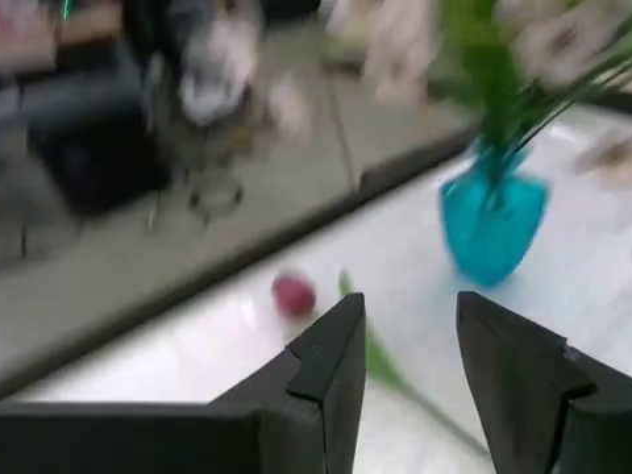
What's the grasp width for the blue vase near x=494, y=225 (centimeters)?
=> 9.0cm
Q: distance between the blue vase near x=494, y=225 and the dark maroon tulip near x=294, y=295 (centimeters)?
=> 17.8cm
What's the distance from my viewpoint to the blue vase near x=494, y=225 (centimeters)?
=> 35.1cm
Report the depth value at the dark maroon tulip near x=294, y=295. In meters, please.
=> 0.367m
